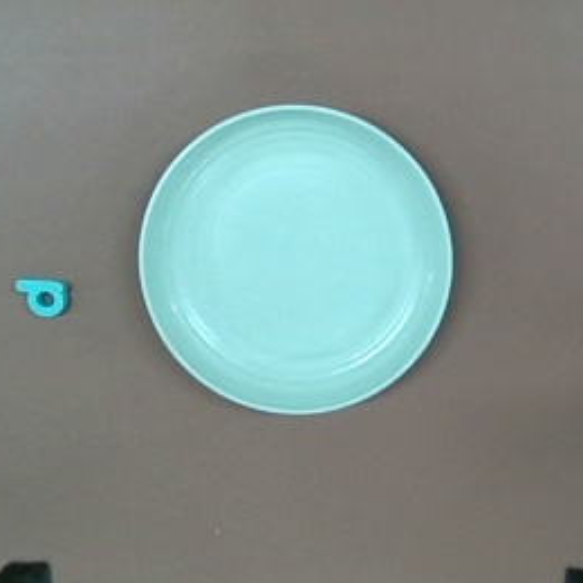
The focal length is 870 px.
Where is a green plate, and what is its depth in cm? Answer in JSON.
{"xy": [294, 241], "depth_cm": 57.1}
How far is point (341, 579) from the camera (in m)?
0.616
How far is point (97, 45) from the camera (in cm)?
55.4
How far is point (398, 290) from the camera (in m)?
0.575
